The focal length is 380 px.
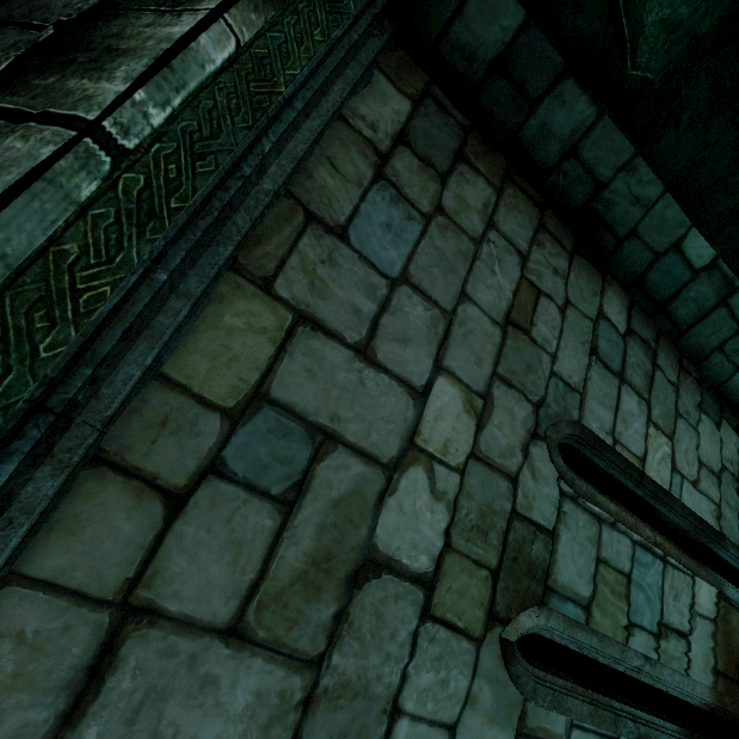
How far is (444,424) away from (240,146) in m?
1.32

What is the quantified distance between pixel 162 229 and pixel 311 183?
0.73 meters

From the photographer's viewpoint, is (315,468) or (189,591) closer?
(189,591)

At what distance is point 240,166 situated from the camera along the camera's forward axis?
130cm

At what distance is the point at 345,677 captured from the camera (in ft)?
4.24

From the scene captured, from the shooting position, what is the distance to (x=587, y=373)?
233 centimetres

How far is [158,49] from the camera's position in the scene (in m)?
1.16

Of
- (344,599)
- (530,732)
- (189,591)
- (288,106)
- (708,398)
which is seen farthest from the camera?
(708,398)

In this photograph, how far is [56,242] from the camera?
0.94 metres

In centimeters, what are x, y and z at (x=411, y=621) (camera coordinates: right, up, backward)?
(16, -96, -145)

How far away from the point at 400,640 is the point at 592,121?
9.31ft

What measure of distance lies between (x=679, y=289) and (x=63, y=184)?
3477 mm

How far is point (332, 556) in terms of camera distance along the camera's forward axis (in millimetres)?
1347

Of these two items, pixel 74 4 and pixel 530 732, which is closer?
pixel 74 4

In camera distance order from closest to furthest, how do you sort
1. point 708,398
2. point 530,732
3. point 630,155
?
1. point 530,732
2. point 630,155
3. point 708,398

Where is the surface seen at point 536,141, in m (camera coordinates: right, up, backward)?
(0.98, 1.34, -2.26)

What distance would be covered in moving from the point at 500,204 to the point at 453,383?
45.5 inches

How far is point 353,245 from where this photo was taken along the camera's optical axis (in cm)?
164

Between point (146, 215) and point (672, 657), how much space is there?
3.36 meters

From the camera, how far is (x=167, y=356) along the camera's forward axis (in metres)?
1.20

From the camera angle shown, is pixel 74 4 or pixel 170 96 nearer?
pixel 170 96

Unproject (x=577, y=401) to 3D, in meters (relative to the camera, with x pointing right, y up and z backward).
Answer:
(1.19, -0.19, -2.21)

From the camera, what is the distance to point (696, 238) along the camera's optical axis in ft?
8.51
